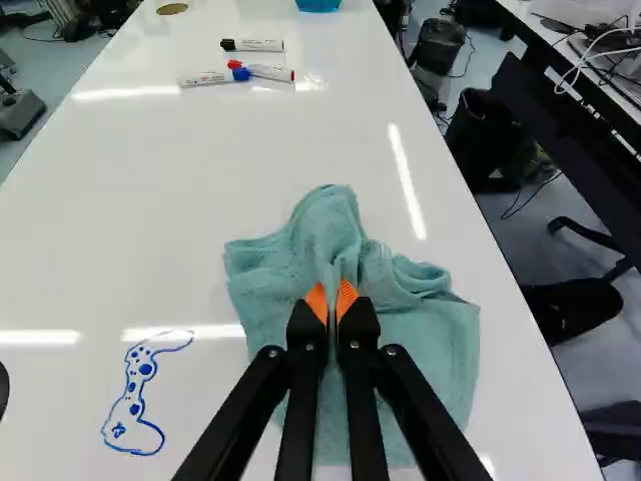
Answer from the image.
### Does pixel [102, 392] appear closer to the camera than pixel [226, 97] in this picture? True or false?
true

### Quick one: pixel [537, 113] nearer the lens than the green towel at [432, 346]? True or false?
false

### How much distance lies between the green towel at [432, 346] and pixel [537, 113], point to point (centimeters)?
76.4cm

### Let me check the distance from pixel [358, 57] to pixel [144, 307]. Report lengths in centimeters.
53.2cm

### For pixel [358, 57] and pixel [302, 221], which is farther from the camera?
pixel [358, 57]

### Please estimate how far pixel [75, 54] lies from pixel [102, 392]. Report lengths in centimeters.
349.7cm

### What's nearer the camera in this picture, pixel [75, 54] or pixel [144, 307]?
pixel [144, 307]

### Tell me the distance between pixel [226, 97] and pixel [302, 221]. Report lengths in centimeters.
28.9cm

